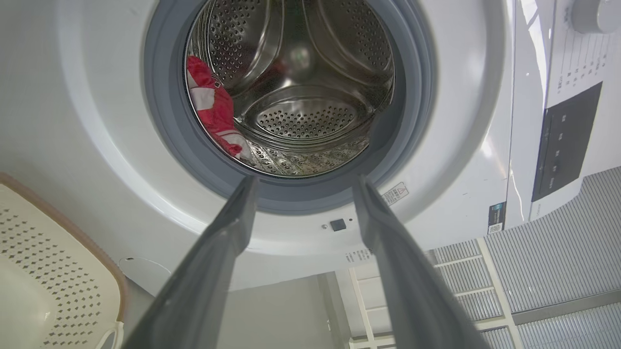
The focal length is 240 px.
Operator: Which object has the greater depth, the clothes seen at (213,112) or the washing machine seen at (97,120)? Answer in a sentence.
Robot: Of the clothes seen at (213,112) and the washing machine seen at (97,120), the one with the larger depth is the clothes.
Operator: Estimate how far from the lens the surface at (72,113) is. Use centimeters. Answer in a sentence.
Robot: The distance from the camera to the surface at (72,113) is 27.5 cm.
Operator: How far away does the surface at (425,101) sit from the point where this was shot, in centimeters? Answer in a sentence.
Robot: From the look of it, the surface at (425,101) is 27.8 cm from the camera.
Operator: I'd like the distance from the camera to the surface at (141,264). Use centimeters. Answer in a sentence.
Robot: In camera coordinates, the surface at (141,264) has a depth of 44.1 cm.
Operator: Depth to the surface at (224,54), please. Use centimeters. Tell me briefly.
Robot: The surface at (224,54) is at a depth of 61.4 cm.
